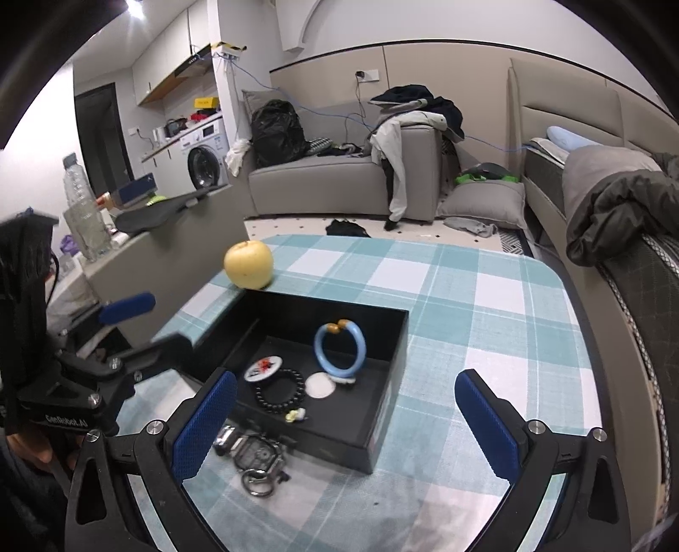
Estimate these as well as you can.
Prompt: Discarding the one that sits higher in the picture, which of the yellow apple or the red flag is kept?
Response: the red flag

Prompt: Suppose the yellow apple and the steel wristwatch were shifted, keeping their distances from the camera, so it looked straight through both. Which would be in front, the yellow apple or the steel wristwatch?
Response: the steel wristwatch

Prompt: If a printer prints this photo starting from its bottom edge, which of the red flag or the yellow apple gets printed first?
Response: the red flag

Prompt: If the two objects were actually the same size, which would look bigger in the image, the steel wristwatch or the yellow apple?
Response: the steel wristwatch

